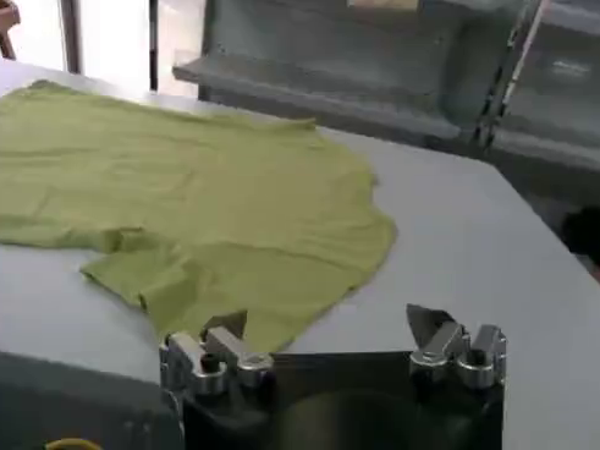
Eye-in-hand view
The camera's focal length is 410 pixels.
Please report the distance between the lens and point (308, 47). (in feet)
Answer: About 5.0 ft.
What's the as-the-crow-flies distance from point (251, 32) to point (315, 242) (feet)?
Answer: About 4.5 ft.
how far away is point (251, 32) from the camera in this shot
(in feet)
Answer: About 5.0 ft.
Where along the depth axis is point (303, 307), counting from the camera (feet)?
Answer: About 1.0 ft.
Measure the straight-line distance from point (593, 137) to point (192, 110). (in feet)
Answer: About 5.0 ft.
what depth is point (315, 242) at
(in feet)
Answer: About 1.3 ft.
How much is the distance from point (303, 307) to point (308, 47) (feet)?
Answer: About 4.6 ft.
